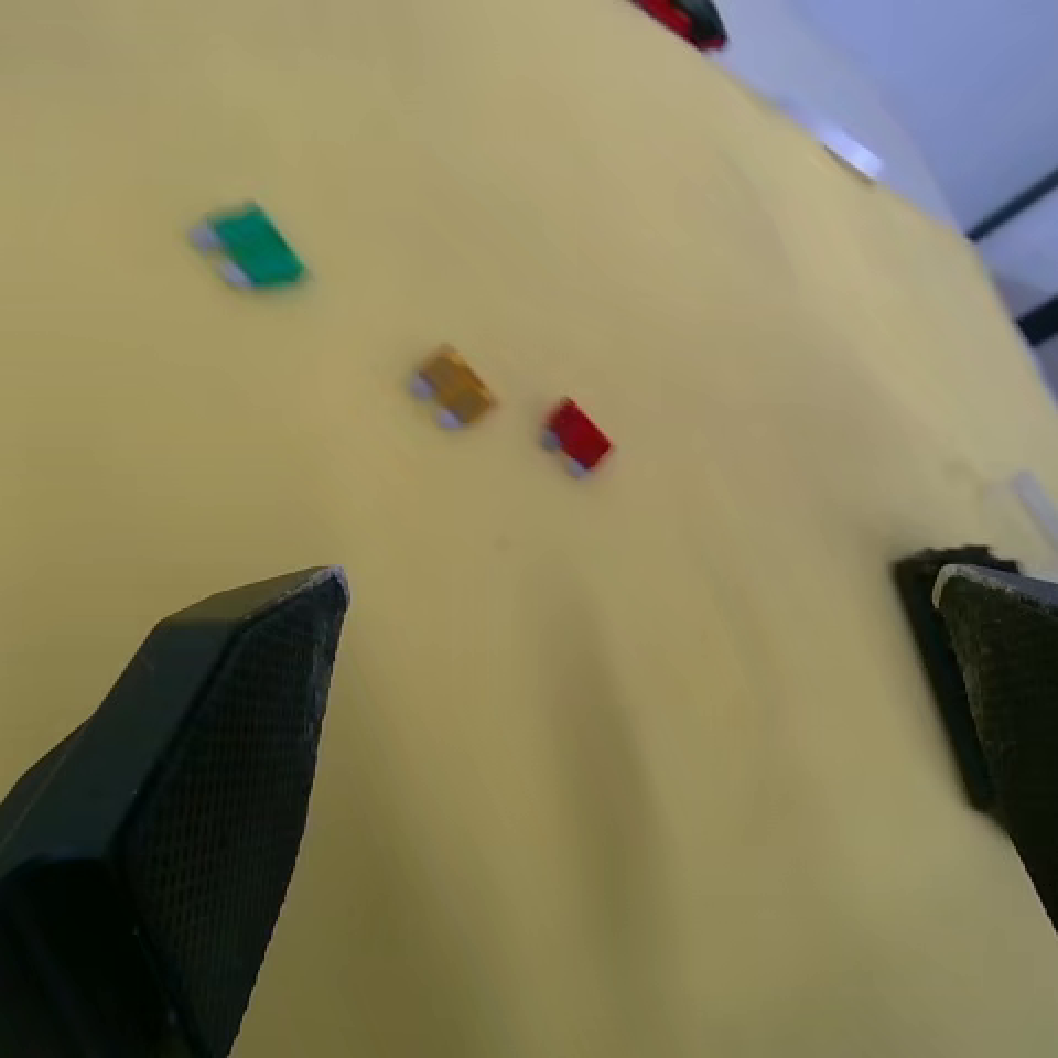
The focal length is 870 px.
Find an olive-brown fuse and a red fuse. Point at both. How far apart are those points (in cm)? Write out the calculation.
Olive-brown fuse: at (452, 386), depth ≈ 20.6 cm
Red fuse: at (576, 433), depth ≈ 22.6 cm
Gap across the image ≈ 3.1 cm
Depth gap = 22.6 − 20.6 = 2.0 cm
Total distance = √(gap across the image² + depth gap²) = √(3.1² + 2.0²) = 3.7 cm
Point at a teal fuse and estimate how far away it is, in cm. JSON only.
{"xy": [254, 245], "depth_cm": 18.9}
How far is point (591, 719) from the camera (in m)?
0.187
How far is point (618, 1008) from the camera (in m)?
0.155
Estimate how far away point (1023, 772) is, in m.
0.083
